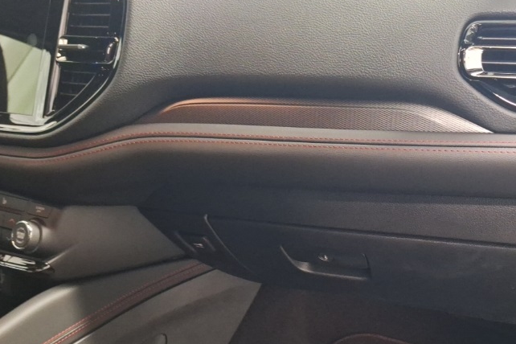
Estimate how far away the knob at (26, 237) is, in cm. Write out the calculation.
Edges: (25, 219), (25, 251)
True size: about 3.3 cm
Apparent size = 251 - 219 = 32 px
Focal length: about 550 px
Distance from the camera = focal length * true size / apparent size = 550 * 3.3 / 32 = 56.7 cm
